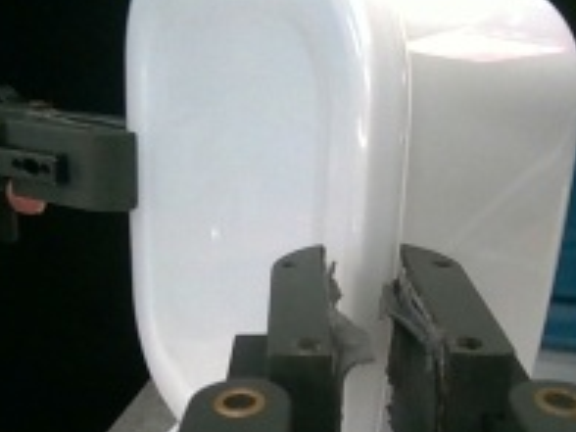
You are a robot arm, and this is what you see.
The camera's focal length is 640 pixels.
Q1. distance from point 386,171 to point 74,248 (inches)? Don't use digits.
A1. Forty-five inches.

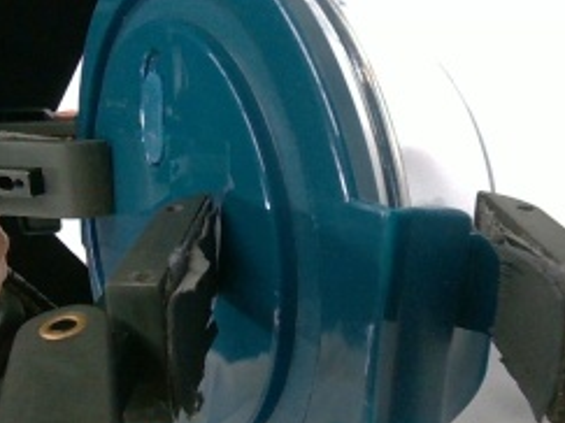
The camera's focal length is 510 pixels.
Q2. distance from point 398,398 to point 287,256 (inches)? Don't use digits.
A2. One inch.

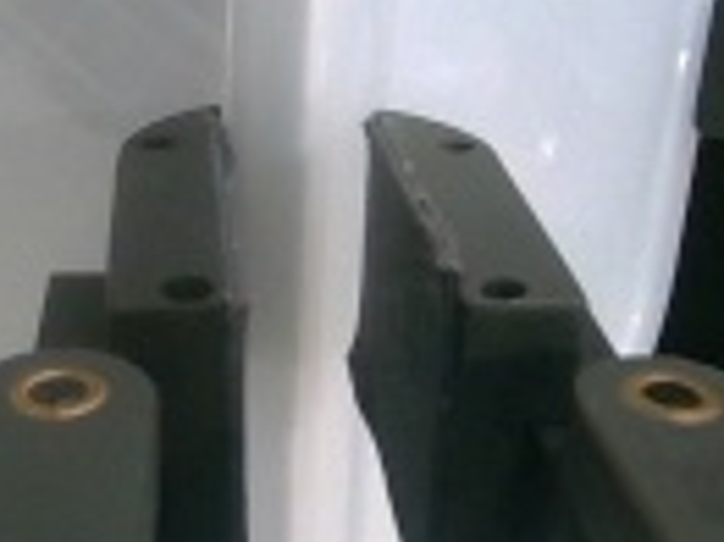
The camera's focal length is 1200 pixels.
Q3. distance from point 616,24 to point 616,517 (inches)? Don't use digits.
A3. Five inches.

